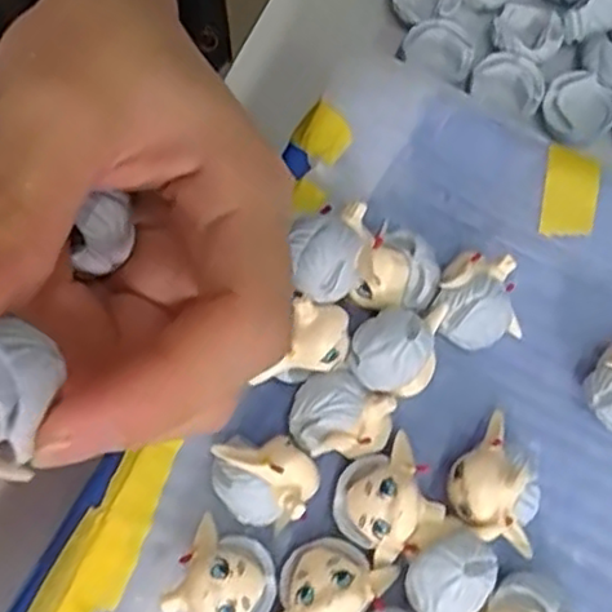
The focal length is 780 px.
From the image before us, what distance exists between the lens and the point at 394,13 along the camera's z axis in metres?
0.270

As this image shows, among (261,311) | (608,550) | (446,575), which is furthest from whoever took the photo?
(608,550)

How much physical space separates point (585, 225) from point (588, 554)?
0.094 metres

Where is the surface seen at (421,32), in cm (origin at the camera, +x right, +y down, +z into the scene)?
(3.9, -9.3, 25.9)

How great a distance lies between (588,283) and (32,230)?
16.6cm

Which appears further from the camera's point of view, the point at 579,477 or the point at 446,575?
the point at 579,477

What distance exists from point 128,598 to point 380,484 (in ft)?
0.241

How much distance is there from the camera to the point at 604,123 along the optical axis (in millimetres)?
249

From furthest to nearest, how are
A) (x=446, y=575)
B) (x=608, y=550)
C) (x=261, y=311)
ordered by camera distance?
(x=608, y=550) → (x=446, y=575) → (x=261, y=311)

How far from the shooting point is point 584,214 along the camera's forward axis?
0.224 meters

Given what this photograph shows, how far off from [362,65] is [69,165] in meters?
0.125

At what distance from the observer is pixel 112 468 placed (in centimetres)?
20.9

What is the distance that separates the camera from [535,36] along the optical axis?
0.854 ft

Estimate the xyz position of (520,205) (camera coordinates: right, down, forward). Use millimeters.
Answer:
(65, -30, 232)

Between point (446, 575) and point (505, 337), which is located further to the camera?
point (505, 337)

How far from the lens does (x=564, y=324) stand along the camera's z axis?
23.6 centimetres

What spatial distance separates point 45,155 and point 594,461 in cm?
16.9

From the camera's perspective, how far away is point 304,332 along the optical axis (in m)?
0.214

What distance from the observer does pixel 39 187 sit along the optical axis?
145 mm

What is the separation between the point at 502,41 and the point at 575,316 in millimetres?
95

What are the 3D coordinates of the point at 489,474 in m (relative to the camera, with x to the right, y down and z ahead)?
(0.048, 0.044, 0.204)

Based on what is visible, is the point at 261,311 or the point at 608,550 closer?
the point at 261,311

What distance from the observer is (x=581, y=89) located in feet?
0.832
